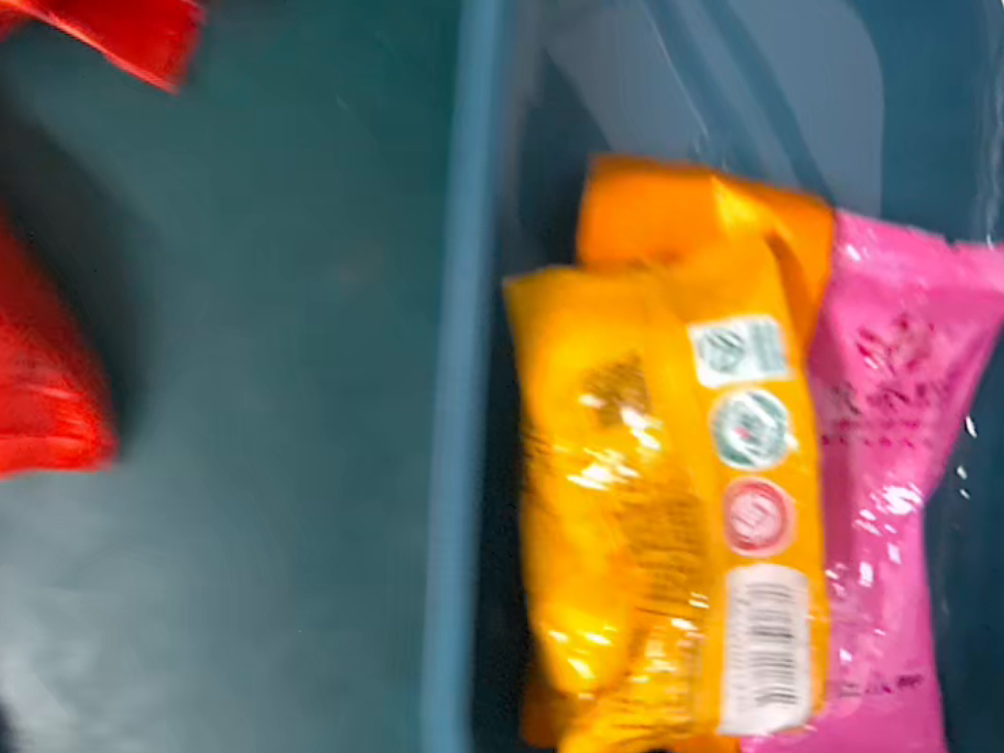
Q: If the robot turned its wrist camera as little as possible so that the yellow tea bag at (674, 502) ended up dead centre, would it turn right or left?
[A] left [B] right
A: B
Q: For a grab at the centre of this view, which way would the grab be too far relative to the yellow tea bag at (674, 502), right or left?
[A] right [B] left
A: B
